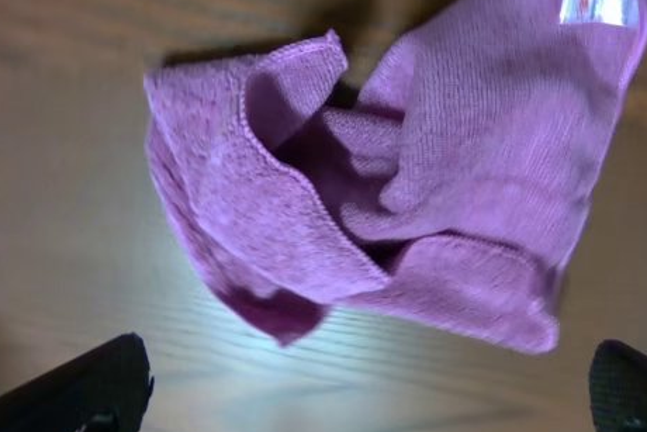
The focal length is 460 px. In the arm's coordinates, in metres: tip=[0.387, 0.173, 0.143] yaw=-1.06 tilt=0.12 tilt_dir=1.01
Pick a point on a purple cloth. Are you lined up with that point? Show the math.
Purple cloth: at (394, 207)
Where the gripper would land: (381, 197)
Offset right in the image ≈ 0.006 m
Offset up in the image ≈ -0.005 m
Image right, in the arm's axes = (cos(yaw), sin(yaw)) = (cos(-1.06), sin(-1.06)) = (0.489, -0.872)
Image up, in the arm's axes = (-sin(yaw), cos(yaw)) = (0.872, 0.489)
Move = offset right × image right + offset up × image up = 0.006 × (0.489, -0.872) + (-0.005) × (0.872, 0.489) = (-0.001, -0.008) m
Target = tip + move = (0.387, 0.173) + (-0.001, -0.008) = (0.386, 0.165) m
Length of the move = √((-0.001)² + (-0.008)²) = 0.008 m
Lined up (within 0.02 m)? 0.008 < 0.02, so yes
